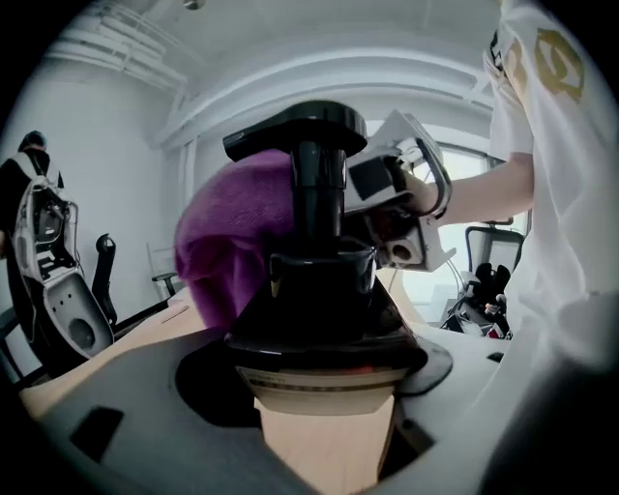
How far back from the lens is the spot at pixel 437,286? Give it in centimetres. Roughly 119.0 centimetres from the viewpoint.
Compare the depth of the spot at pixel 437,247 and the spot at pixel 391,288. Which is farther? The more distant is the spot at pixel 391,288.
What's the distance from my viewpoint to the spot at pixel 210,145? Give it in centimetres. Maybe 123.8 centimetres.
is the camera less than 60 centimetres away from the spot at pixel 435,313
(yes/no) no
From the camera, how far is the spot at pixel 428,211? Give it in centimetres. The depth is 10.0 centimetres.
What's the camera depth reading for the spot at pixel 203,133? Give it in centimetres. Roughly 114.0 centimetres.
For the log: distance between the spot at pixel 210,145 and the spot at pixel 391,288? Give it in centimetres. Somewhere around 209.8 centimetres.
